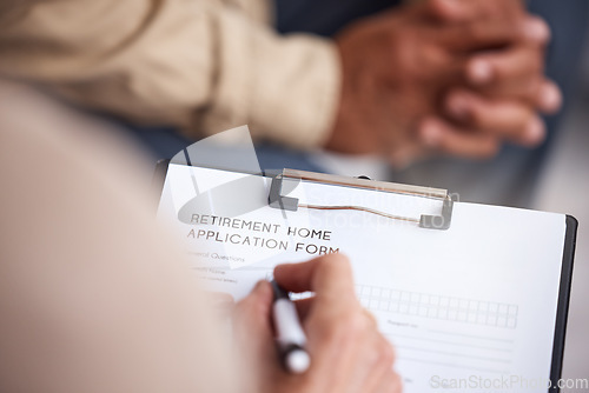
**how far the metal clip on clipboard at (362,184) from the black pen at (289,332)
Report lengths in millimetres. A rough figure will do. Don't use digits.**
one hundred twenty-seven millimetres

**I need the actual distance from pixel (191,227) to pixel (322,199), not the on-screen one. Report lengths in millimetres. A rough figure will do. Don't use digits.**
seventy-seven millimetres

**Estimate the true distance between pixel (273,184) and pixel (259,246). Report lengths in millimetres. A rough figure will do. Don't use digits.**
thirty-seven millimetres

